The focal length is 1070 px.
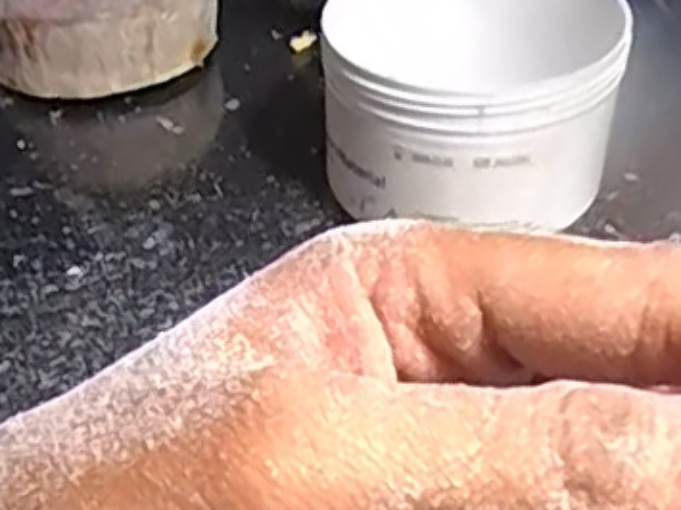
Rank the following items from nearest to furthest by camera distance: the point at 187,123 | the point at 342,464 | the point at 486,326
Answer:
the point at 342,464 → the point at 486,326 → the point at 187,123

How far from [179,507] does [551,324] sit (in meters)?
0.057

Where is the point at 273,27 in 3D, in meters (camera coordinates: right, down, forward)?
(-0.029, -0.095, 0.454)

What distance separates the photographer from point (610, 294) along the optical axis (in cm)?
14.7

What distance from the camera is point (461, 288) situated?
15.7 cm

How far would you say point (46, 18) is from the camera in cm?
39.8

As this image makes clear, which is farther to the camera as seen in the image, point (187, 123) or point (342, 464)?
point (187, 123)

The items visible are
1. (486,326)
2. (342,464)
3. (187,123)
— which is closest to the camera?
(342,464)

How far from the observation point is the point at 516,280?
0.503 feet

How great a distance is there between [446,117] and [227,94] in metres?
0.149

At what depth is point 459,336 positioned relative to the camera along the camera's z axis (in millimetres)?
158

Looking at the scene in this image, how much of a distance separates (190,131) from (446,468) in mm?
296

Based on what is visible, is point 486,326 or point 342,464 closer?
point 342,464

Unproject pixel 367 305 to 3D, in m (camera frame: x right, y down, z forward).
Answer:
(0.004, 0.008, 0.158)

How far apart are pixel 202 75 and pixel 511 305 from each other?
1.012 feet

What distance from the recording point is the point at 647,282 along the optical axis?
0.479 feet

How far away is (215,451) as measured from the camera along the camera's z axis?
129mm

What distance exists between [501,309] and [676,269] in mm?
23

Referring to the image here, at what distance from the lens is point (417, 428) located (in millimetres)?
129

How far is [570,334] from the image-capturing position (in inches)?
5.88

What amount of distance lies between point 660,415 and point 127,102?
321 millimetres

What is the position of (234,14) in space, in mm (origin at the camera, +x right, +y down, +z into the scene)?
(-46, -105, 469)
